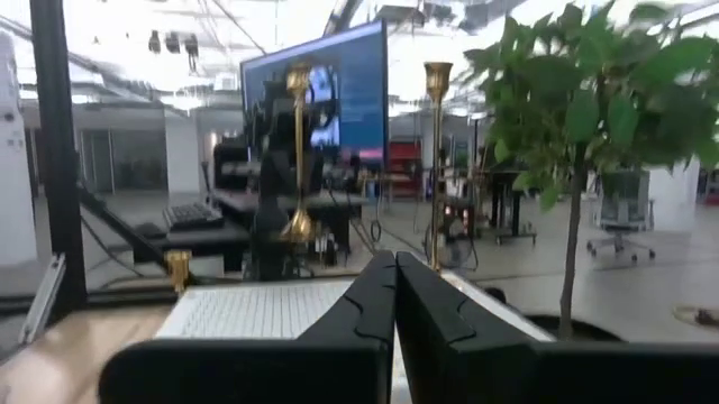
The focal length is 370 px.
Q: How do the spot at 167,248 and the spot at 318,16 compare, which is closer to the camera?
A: spot at 167,248
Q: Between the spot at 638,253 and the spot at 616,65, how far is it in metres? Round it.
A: 4.9
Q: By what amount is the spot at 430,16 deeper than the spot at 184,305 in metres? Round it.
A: 4.0
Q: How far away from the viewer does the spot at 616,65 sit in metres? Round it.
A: 0.3
